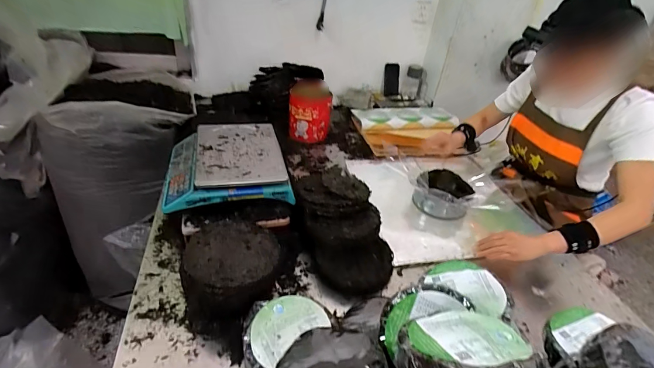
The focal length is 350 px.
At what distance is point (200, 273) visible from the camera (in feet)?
2.276

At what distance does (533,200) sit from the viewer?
116.6 centimetres

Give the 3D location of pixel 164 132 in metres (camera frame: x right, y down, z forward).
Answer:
(-0.606, -0.193, 1.301)

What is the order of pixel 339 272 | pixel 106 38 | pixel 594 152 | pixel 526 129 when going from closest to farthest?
pixel 339 272
pixel 594 152
pixel 526 129
pixel 106 38

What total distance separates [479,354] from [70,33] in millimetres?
1813

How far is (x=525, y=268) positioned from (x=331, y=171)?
659 mm

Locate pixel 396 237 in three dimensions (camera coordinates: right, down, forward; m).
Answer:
(0.207, 0.158, 1.034)

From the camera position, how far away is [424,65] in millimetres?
1804

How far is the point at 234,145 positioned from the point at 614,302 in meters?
1.092

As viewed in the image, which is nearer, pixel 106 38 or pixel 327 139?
pixel 327 139

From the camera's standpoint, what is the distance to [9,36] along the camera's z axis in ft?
4.080

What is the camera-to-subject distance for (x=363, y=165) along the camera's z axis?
4.427 ft

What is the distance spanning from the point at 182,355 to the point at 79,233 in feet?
3.613

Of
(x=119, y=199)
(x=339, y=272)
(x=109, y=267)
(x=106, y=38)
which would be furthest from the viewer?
(x=106, y=38)

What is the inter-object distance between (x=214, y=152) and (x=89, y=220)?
0.784m

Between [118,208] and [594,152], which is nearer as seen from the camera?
[594,152]

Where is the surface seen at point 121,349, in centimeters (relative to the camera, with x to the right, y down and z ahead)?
(-39.9, 32.1, 67.9)

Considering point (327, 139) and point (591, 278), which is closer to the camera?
point (591, 278)

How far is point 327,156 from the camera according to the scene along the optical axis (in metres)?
1.405

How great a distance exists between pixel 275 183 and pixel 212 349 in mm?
414

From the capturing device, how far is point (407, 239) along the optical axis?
1028mm

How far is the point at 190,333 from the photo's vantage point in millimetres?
709

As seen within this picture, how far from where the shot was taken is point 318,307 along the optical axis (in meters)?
0.698
